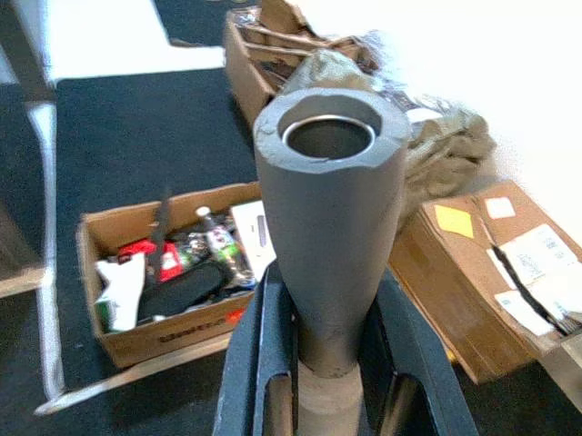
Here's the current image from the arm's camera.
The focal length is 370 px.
How far from the camera would you say the spot at column 218, row 191 is? A rough figure will do.

It's roughly 95 centimeters from the lens.

The spot at column 566, row 327 is how far from the camera? A rough figure will do.

Estimated at 75 centimeters.

camera distance: the spot at column 360, row 21 less than the spot at column 205, row 347? Write 1 for yes and 0 for no.

0

Depth comparison between the spot at column 63, row 176 and the spot at column 500, row 113: which is farther?

The spot at column 63, row 176 sits farther back.

Give me the depth of the spot at column 382, row 242. A rough figure will do.

Around 7 centimeters.

Estimate how far the spot at column 360, row 21 lies from the spot at column 205, row 347 in the physical scene. A rough figure will do.

That's roughly 101 centimeters.

